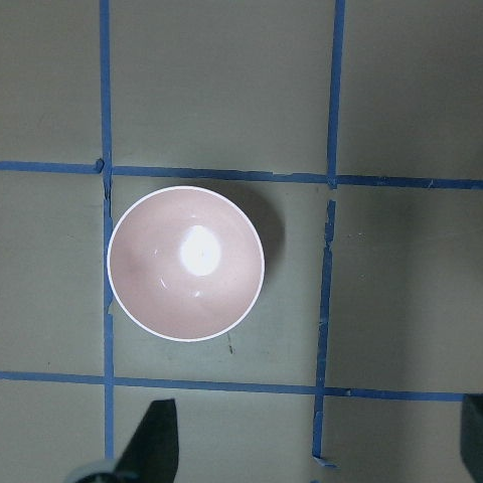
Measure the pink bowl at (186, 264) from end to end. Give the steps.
Real size ≈ 15.1 cm
Endpoints: (108, 263), (264, 263)
Size in the image = 264 − 108 = 156 px
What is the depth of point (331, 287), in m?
0.511
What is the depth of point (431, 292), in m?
0.510
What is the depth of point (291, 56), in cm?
47.8
